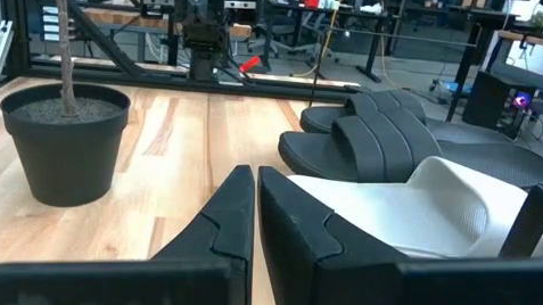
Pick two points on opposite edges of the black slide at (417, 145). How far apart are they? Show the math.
Real size: about 26.9 cm
Edge pixels: (279, 142), (527, 149)
Apparent size = sqrt((527 - 279)^2 + (149 - 142)^2) = 248 px
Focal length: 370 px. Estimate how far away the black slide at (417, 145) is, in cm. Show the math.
Distance from the camera = focal length * real size / apparent size = 370 * 26.9 / 248 = 40.1 cm
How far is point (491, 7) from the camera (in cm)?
373.5
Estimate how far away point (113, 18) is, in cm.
169.1
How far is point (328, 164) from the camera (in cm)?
39.3
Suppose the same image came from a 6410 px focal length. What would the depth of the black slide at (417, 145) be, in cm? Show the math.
Distance from the camera = focal length * real size / apparent size = 6410 * 26.9 / 248 = 695.3 cm
